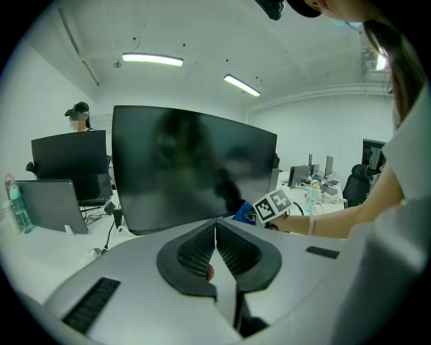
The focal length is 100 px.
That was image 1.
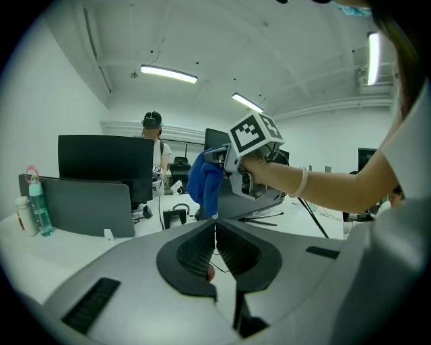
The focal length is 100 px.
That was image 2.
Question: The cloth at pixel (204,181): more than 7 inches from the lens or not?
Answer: yep

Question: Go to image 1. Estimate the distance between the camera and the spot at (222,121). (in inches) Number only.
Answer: 11.4

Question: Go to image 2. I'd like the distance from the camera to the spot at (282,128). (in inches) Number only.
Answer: 118.1

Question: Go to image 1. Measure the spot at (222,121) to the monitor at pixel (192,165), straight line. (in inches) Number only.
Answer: 6.3

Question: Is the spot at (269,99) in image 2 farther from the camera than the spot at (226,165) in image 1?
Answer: yep

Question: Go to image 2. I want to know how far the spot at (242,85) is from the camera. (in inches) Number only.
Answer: 93.2

